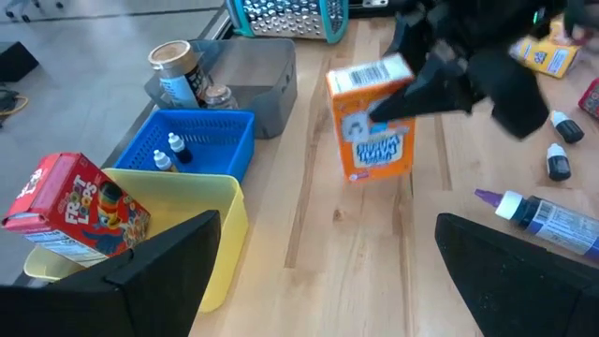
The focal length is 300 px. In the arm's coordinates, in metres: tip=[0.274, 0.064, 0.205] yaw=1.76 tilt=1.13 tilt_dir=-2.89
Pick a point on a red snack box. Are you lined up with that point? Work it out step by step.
Red snack box: pixel (73, 213)
Spot straight below the gripper: below the picture
Gap right in the picture ~ -0.228 m
Gap up in the picture ~ 0.097 m
Picture right, in the arm's axes = (cos(yaw), sin(yaw)) = (cos(1.76), sin(1.76)) = (-0.188, 0.982)
Picture up, in the arm's axes = (-sin(yaw), cos(yaw)) = (-0.982, -0.188)
Move = gap right * picture right + gap up * picture up = -0.228 * (-0.188, 0.982) + 0.097 * (-0.982, -0.188) = (-0.052, -0.242) m
Goal = tip + move = (0.274, 0.064) + (-0.052, -0.242) = (0.222, -0.178) m
Length of the move = sqrt((-0.052)**2 + (-0.242)**2) = 0.248 m
Lined up (within 0.02 m)? 0.248 >= 0.02, so no
